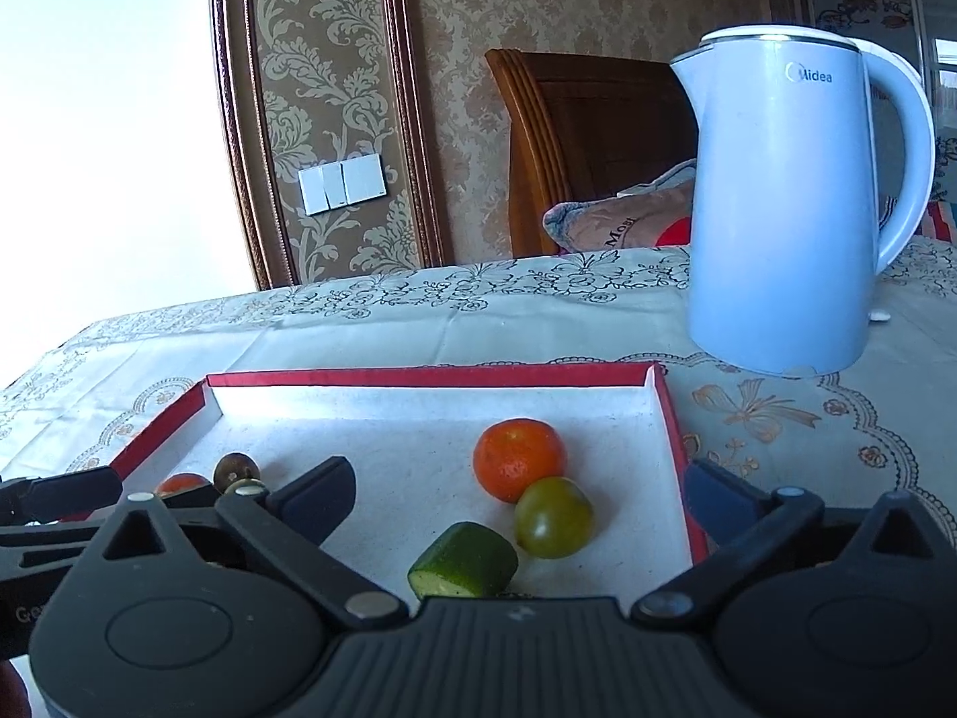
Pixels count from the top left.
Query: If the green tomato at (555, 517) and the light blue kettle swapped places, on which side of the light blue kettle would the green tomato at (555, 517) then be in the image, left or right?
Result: right
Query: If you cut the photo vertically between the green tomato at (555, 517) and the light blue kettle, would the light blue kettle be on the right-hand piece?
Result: yes
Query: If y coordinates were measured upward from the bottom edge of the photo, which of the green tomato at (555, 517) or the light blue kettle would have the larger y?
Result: the light blue kettle
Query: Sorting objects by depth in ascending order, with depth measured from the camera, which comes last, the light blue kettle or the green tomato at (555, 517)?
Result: the light blue kettle
